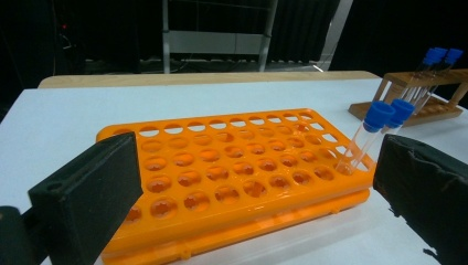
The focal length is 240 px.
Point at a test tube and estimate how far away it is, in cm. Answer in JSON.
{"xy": [381, 112], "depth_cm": 17.0}
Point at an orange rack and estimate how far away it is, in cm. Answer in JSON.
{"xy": [241, 179], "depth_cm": 18.8}
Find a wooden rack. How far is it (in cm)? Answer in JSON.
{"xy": [439, 109], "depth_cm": 45.0}
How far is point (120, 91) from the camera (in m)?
0.378
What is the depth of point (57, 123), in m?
0.291
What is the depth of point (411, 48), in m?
1.087
